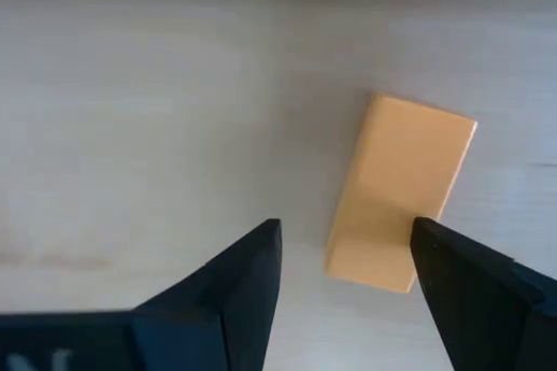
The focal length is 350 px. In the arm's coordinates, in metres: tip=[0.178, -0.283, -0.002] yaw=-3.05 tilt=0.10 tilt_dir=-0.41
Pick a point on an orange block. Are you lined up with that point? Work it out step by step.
Orange block: at (400, 208)
Spot straight below the gripper: (352, 234)
Gap right in the picture: about 0.013 m
Gap up in the picture: about 0.011 m
Picture right, in the arm's axes = (cos(yaw), sin(yaw)) = (cos(-3.05), sin(-3.05)) = (-0.996, -0.091)
Picture up, in the arm's axes = (-sin(yaw), cos(yaw)) = (0.091, -0.996)
Move = gap right * picture right + gap up * picture up = 0.013 * (-0.996, -0.091) + 0.011 * (0.091, -0.996) = (-0.012, -0.012) m
Target = tip + move = (0.178, -0.283) + (-0.012, -0.012) = (0.166, -0.295) m
Distance to move = sqrt((-0.012)^2 + (-0.012)^2) = 0.017 m
Lined up (within 0.02 m)? 0.017 < 0.02, so yes
